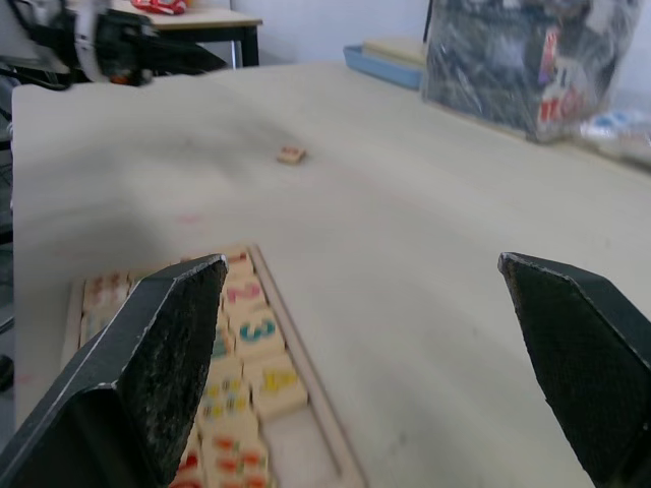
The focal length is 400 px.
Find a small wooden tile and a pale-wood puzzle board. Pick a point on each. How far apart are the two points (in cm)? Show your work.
Small wooden tile: pixel (279, 388), depth ≈ 20.8 cm
Pale-wood puzzle board: pixel (268, 429), depth ≈ 19.2 cm
Offset in the image plane ≈ 1.5 cm
Depth offset = 20.8 - 19.2 = 1.6 cm
Total distance = sqrt(offset in the image plane^2 + depth offset^2) = sqrt(1.5^2 + 1.6^2) = 2.2 cm
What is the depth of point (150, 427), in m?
0.062
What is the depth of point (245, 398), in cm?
20.3
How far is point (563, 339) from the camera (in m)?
0.075
